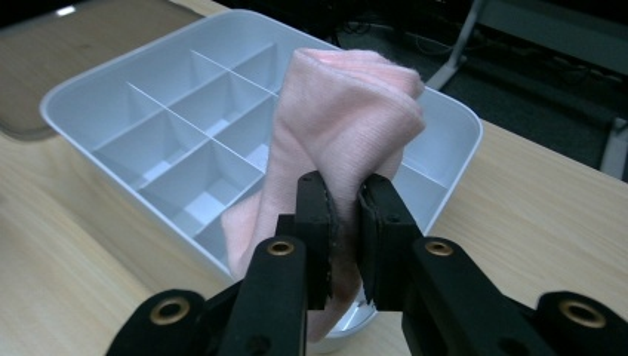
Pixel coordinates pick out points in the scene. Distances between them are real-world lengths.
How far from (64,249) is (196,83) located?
21.8 cm

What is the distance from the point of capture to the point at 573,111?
1454 mm

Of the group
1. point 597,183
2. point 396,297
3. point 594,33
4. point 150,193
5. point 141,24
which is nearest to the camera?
point 396,297

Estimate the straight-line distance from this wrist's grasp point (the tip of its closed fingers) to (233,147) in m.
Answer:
0.211

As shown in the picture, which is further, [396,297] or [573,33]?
[573,33]

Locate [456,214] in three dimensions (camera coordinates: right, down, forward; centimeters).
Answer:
(13.8, 3.5, 30.8)

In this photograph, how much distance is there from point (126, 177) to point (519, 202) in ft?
1.237

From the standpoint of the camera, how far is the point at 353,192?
88 mm

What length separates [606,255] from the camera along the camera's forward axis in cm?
29.1

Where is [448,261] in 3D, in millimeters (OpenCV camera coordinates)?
(26, 17, 63)

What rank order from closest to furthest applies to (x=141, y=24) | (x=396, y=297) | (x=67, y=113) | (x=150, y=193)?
(x=396, y=297)
(x=150, y=193)
(x=67, y=113)
(x=141, y=24)

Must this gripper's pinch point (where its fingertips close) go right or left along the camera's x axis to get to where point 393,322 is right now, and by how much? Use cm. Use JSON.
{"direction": "right", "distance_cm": 5.2}

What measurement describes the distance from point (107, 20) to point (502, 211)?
59.6 cm

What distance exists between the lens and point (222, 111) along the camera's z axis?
1.175 ft

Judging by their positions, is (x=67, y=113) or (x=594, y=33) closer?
(x=67, y=113)

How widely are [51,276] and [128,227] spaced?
0.205ft

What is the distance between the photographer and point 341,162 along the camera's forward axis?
3.38 inches

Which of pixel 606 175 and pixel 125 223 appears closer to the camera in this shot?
pixel 125 223

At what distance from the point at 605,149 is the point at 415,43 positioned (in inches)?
40.07

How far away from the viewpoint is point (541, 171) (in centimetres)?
34.9

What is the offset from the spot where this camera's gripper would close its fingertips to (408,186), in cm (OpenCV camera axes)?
(7.4, 0.1, 16.9)

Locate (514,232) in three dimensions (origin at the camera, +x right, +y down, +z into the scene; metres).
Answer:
(0.189, 0.051, 0.300)

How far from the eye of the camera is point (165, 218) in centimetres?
19.5

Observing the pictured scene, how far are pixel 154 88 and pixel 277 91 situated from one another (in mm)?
140

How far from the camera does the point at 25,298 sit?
0.239 metres

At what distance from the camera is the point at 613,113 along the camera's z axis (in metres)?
1.463

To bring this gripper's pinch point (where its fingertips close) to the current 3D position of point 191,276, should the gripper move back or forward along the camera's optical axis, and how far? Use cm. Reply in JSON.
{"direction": "forward", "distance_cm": 14.4}
